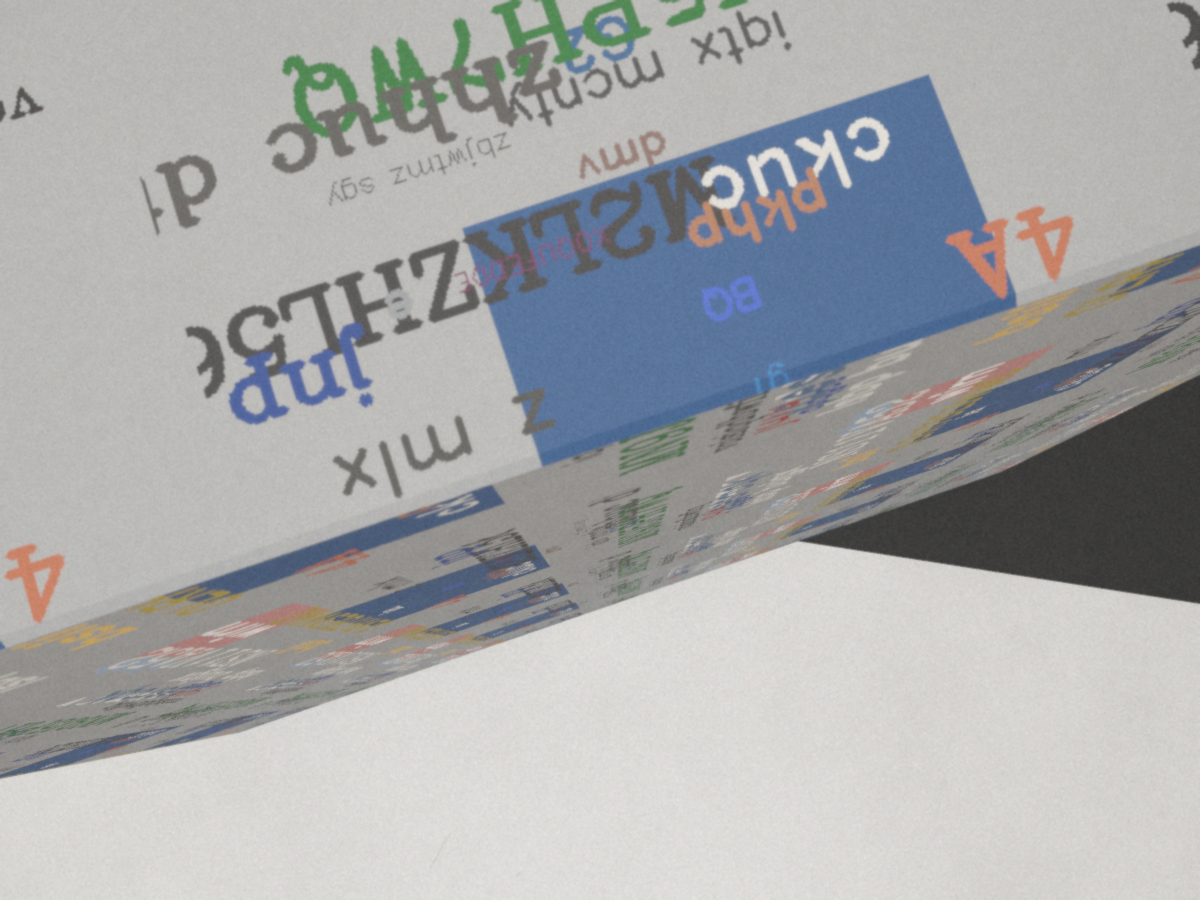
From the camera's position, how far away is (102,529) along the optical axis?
91 millimetres

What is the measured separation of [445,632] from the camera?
23.4cm

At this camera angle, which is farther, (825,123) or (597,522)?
(597,522)

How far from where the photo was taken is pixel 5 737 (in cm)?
15.2

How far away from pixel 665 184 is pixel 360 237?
0.021 meters

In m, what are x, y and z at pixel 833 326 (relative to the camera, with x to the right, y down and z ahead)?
(0.016, -0.008, 0.092)

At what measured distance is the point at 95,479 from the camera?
0.300 ft

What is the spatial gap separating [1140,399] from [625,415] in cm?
18.7

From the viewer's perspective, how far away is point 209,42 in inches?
3.78

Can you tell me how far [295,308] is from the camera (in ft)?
0.305

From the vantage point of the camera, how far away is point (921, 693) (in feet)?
1.164

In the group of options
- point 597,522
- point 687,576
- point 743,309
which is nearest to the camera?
point 743,309

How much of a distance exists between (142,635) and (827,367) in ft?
0.186

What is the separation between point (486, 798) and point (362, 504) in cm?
27.5

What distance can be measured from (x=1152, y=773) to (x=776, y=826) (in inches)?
3.82

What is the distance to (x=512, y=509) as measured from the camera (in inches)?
4.25

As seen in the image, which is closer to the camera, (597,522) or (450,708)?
(597,522)

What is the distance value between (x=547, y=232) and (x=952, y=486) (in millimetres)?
273

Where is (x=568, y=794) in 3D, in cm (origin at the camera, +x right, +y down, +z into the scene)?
(-0.8, 8.8, 35.2)

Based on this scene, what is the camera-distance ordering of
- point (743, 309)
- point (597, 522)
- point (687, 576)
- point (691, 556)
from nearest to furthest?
point (743, 309), point (597, 522), point (691, 556), point (687, 576)

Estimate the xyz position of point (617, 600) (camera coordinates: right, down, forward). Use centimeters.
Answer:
(0.4, 3.7, 34.2)

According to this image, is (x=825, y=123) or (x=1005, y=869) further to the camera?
(x=1005, y=869)

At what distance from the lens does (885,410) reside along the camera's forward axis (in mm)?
128
